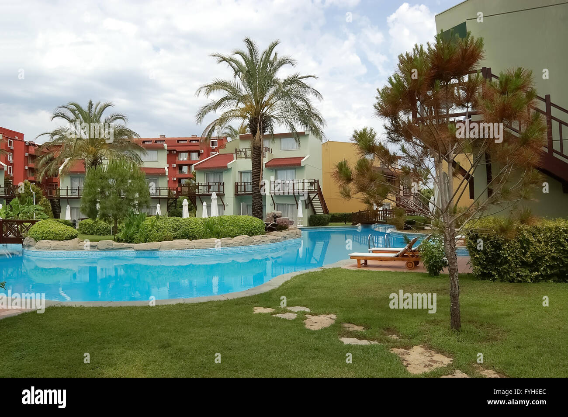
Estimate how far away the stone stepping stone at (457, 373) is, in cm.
396.7
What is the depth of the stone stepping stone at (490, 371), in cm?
397.5
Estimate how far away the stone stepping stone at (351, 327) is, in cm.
569.9
